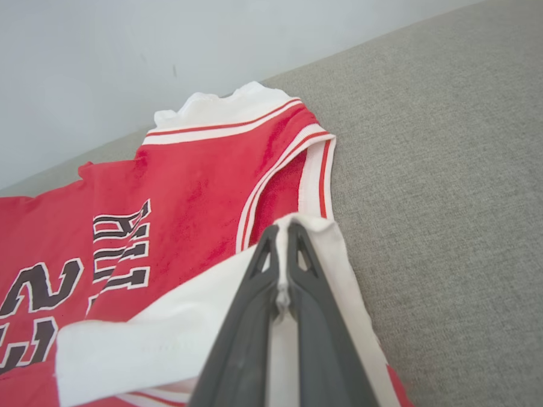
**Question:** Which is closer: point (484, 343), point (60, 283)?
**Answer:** point (484, 343)

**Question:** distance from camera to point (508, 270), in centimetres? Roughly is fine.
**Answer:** 12 centimetres

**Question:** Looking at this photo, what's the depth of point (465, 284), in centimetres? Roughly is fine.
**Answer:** 13 centimetres

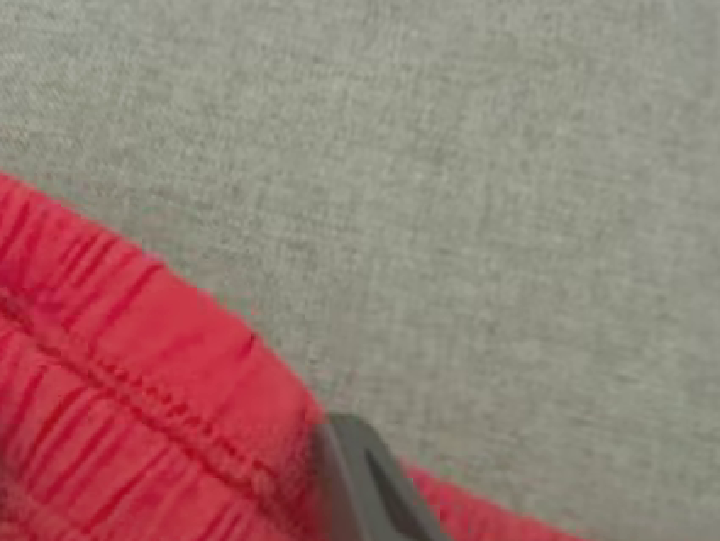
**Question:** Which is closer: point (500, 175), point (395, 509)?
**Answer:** point (395, 509)

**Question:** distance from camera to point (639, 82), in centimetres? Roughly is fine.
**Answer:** 16 centimetres

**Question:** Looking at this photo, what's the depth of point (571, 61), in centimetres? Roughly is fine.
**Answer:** 16 centimetres

